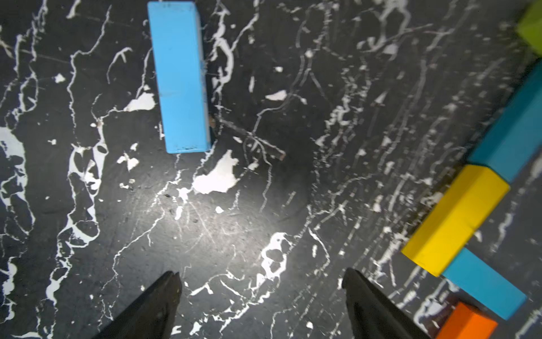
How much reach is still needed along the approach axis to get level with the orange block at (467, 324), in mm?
40 mm
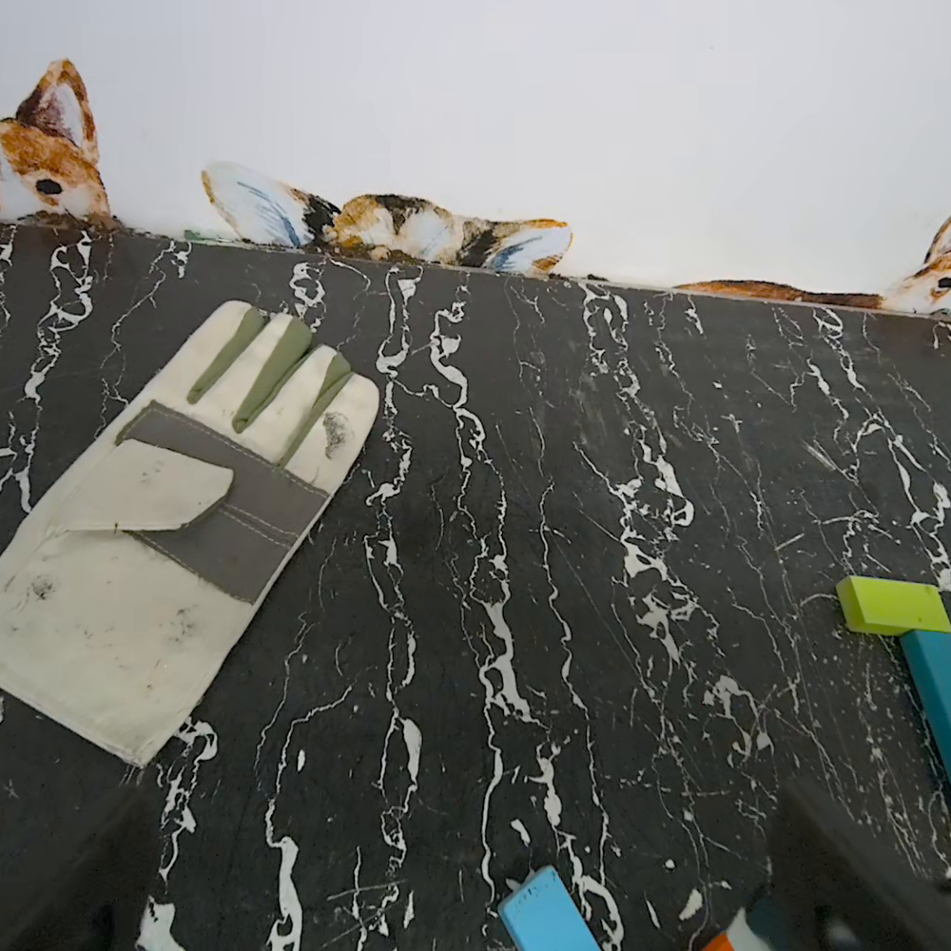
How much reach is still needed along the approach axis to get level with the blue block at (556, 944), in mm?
91 mm
